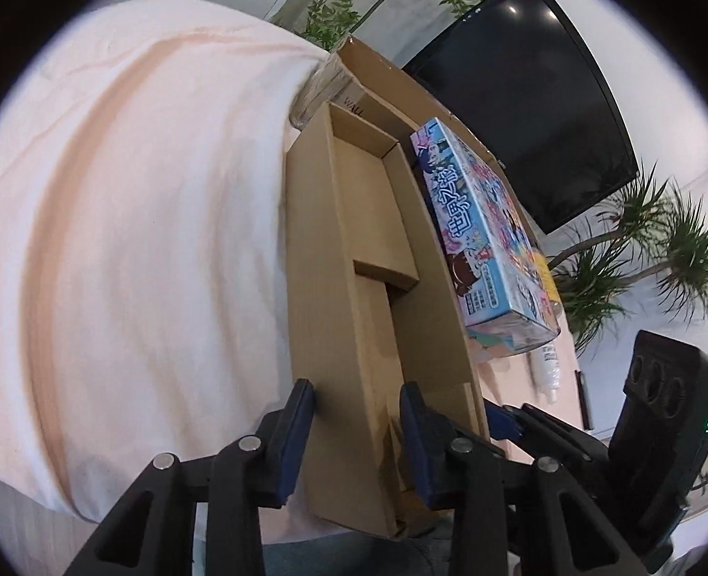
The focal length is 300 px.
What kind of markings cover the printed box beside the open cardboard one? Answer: Colourful cartoon-style graphics and lettering
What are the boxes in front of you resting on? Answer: A table covered with pale pink cloth
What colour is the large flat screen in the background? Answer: The screen is black.
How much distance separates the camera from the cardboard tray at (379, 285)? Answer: 18.0 cm
